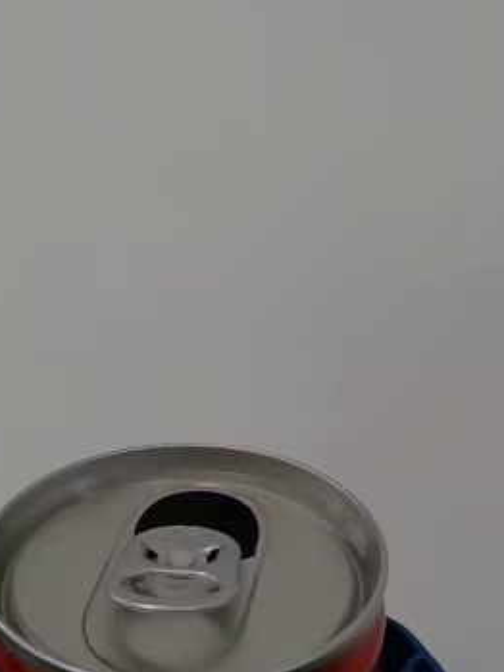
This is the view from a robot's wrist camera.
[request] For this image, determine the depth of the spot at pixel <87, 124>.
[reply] 30.4 centimeters
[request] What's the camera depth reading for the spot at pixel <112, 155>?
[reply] 30.0 centimeters
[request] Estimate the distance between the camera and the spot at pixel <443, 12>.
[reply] 22.4 centimeters
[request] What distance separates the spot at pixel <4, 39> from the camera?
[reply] 31.9 centimeters
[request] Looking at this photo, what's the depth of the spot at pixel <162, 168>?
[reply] 28.8 centimeters
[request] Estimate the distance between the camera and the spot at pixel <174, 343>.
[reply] 29.8 centimeters
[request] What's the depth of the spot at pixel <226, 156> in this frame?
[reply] 27.1 centimeters
